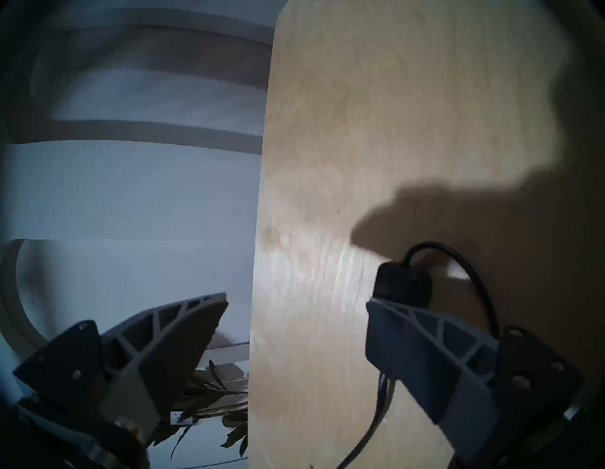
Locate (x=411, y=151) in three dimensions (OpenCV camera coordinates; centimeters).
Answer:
(5.9, -4.3, 11.7)

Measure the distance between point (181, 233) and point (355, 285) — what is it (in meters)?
1.252

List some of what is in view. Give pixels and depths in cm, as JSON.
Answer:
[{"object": "black inline switch", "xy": [401, 283], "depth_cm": 10.1}]

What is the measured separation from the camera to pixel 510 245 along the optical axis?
7.5 centimetres

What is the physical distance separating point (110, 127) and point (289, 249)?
1525 mm

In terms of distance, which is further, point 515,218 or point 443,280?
point 443,280

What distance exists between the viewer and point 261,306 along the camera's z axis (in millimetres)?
357

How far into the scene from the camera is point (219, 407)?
1.270m

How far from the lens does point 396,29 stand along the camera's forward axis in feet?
0.383

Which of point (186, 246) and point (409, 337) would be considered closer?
point (409, 337)

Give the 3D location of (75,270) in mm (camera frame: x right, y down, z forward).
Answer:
(-1303, 219, 1117)

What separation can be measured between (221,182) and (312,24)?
113.1 centimetres

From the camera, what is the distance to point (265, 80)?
143.9 centimetres

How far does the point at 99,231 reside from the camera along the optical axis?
103.0 cm

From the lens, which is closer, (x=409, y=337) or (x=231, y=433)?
(x=409, y=337)

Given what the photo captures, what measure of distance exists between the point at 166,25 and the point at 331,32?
1714 mm

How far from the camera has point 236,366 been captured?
1.443 metres

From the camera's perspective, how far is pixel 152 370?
0.061 m
